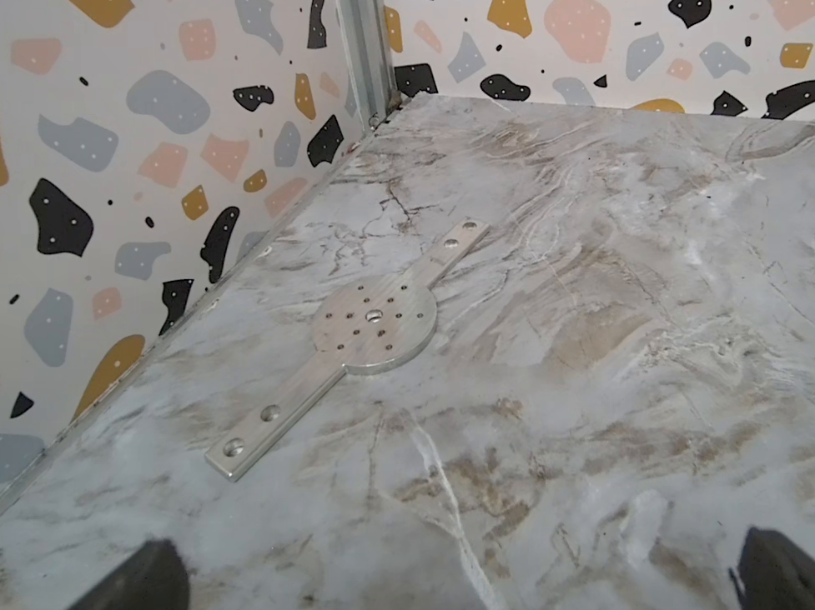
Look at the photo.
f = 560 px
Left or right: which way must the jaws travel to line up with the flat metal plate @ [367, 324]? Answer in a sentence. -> Pretty sure it's left.
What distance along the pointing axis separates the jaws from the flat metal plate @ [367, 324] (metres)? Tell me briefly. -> About 0.188 meters.
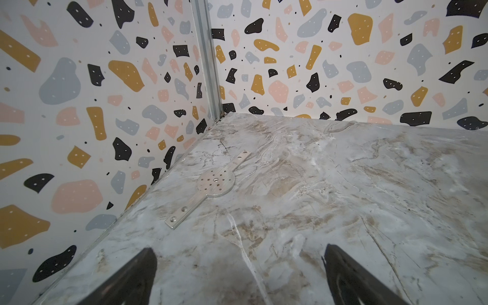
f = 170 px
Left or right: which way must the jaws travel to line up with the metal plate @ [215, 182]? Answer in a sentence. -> Pretty sure it's left.
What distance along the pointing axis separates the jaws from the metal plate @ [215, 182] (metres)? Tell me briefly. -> About 0.187 meters.
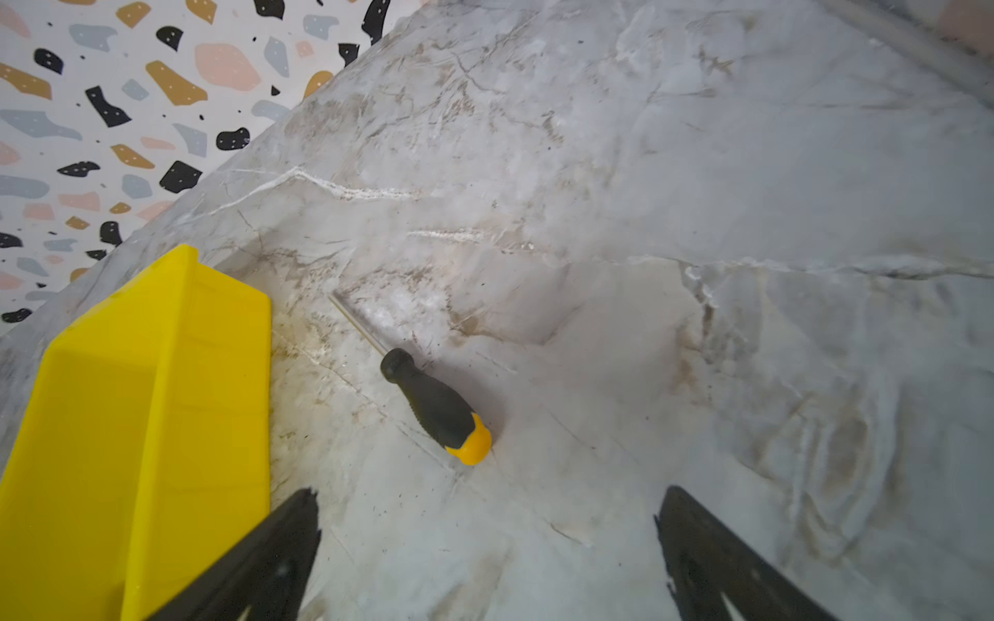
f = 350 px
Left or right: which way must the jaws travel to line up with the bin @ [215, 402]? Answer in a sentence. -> Pretty sure it's left.
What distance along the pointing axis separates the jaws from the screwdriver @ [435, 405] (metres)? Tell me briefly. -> About 0.086 meters.
